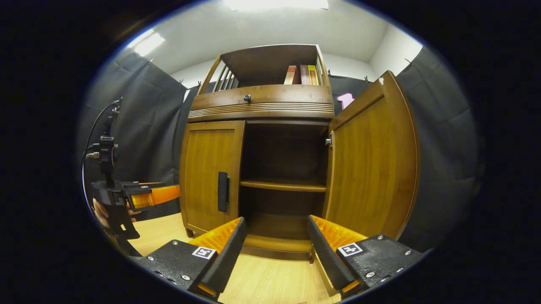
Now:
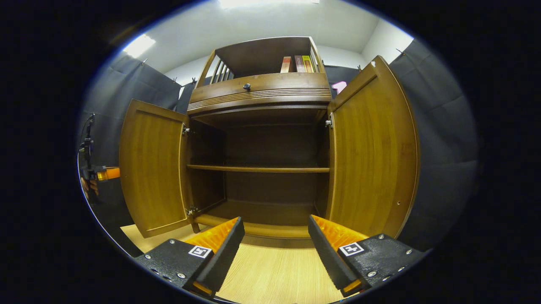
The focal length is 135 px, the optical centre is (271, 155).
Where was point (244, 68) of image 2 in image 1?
[249, 75]
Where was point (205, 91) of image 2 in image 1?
[207, 99]
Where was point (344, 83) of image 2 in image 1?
[349, 96]
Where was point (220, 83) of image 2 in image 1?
[222, 92]
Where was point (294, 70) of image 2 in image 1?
[298, 81]
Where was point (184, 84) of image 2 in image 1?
[189, 87]
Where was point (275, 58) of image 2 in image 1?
[281, 66]
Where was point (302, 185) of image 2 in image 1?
[299, 198]
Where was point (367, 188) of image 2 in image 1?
[359, 215]
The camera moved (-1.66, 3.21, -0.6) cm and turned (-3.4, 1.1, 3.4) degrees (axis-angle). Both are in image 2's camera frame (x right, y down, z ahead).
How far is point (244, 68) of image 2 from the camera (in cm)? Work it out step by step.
In image 1: (249, 75)
Lens distortion: too large to triangulate
Depth by eye ≈ 79.9 cm
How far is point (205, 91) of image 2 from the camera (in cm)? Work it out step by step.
In image 1: (207, 99)
Lens distortion: too large to triangulate
Depth by eye ≈ 48.1 cm
